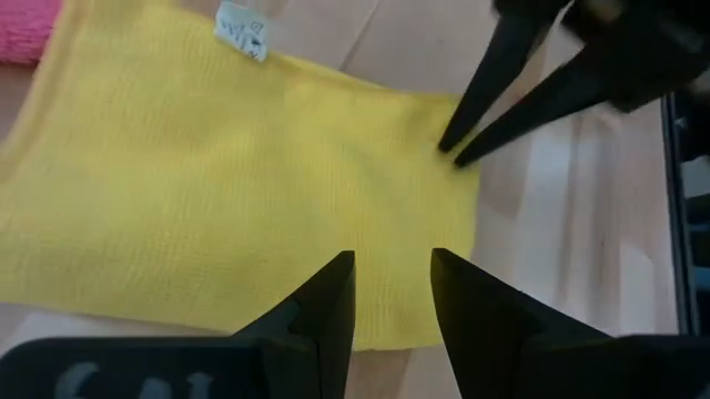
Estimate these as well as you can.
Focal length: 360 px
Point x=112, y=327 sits 0.120 m from the camera.
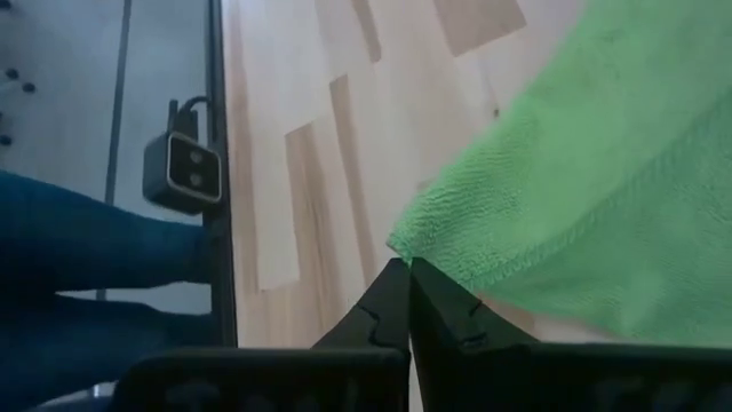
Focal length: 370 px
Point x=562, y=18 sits 0.211 m from the camera.
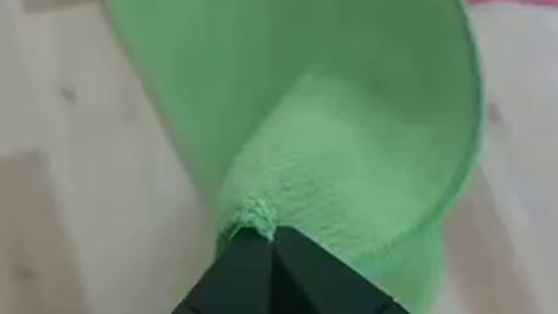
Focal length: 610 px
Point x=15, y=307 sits 0.275 m from the camera.
